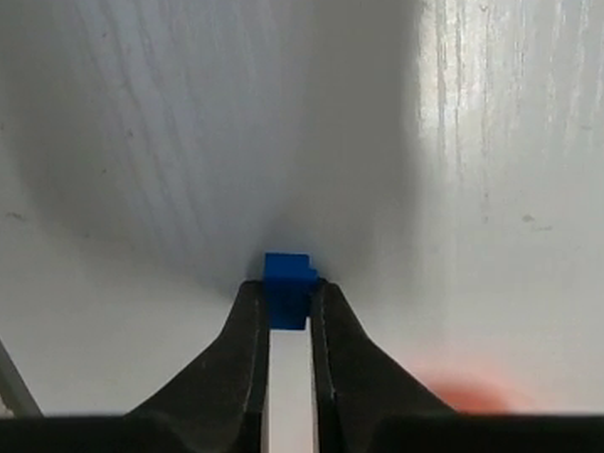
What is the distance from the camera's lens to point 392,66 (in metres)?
0.12

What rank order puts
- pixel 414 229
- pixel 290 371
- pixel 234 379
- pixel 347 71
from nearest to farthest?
pixel 234 379 < pixel 347 71 < pixel 414 229 < pixel 290 371

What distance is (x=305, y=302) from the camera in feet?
0.47

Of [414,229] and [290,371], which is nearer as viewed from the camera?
[414,229]

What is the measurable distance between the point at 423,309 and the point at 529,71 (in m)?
0.06

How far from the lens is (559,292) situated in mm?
149

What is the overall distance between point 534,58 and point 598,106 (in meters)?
0.02

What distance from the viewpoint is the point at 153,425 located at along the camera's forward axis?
4.1 cm

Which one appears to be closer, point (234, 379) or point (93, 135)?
point (234, 379)

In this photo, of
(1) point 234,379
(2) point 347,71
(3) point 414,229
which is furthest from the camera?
(3) point 414,229

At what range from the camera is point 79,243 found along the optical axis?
0.14 m

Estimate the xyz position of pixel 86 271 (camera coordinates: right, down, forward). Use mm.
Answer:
(-48, 10, 148)

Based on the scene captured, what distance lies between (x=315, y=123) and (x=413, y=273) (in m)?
0.04

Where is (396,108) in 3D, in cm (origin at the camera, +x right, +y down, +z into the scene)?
(1.8, -2.2, 12.3)

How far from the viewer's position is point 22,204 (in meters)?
0.14

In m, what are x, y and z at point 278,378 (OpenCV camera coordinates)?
(-0.006, 0.038, 0.168)

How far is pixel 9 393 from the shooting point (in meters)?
0.17

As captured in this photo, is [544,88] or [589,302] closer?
[544,88]

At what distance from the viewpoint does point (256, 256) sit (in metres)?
0.14

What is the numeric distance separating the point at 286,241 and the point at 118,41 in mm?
53

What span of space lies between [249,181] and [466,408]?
3.47 inches

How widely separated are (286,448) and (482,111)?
11.1 cm

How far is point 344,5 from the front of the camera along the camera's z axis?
11.1 cm
